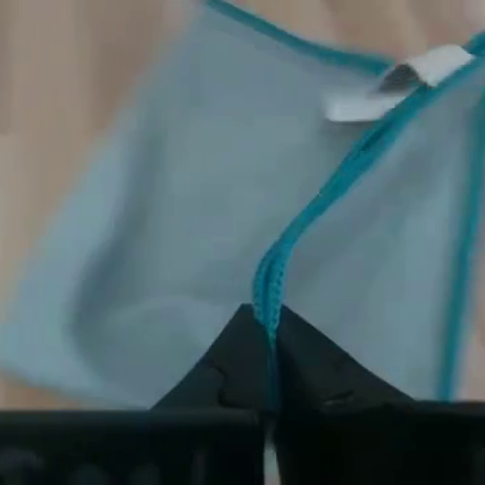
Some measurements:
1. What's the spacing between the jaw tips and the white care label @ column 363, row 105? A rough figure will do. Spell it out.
fourteen centimetres
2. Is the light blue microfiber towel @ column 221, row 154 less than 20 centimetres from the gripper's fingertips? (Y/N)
Y
